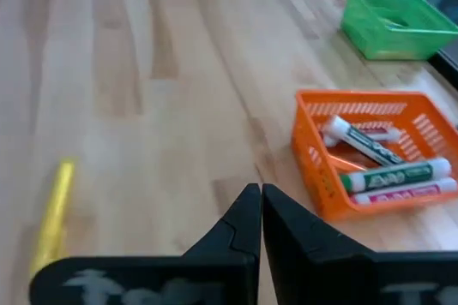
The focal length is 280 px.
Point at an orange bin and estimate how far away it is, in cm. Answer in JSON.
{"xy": [401, 110], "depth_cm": 28.8}
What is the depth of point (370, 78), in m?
0.384
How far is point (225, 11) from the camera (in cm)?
40.5
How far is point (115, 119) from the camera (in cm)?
25.2
